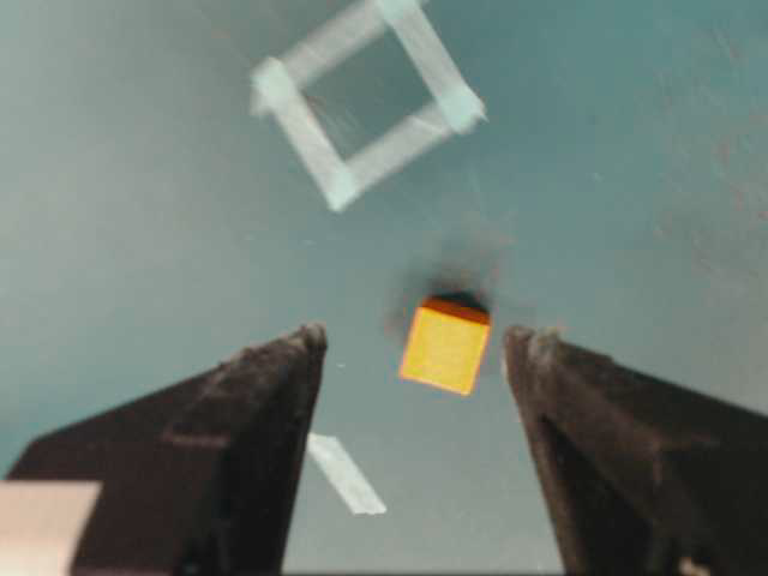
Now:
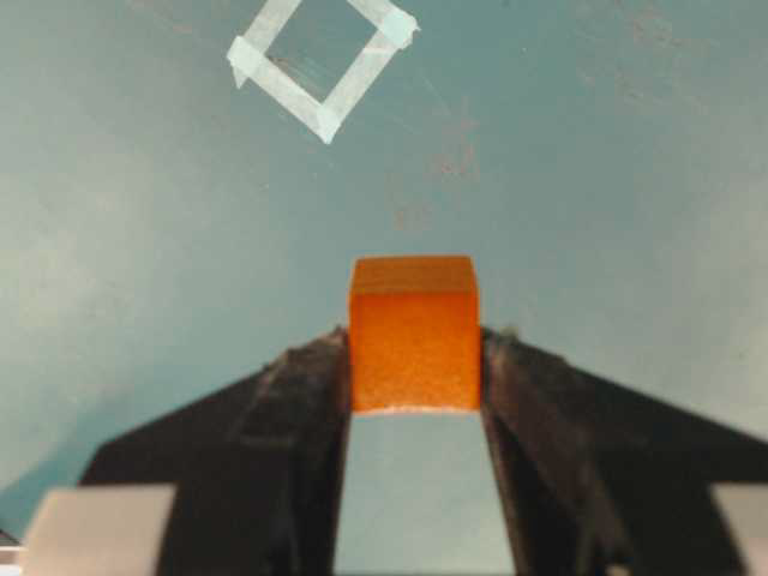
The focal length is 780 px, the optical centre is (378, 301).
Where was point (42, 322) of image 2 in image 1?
out of view
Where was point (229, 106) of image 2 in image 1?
[239, 132]
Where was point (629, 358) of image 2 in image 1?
out of view
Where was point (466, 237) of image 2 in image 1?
hidden
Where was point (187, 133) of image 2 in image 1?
[181, 147]
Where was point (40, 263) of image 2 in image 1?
out of view
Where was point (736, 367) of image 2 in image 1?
out of view
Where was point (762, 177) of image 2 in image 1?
out of view
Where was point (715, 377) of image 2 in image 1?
out of view
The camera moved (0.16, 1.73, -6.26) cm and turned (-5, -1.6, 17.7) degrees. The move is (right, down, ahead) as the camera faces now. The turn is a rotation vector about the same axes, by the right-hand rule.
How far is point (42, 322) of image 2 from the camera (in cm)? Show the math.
In image 1: out of view, so can't triangulate
Estimated depth ≈ 42.1 cm
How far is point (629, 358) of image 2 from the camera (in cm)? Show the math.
In image 1: out of view, so can't triangulate
Estimated depth ≈ 38.8 cm
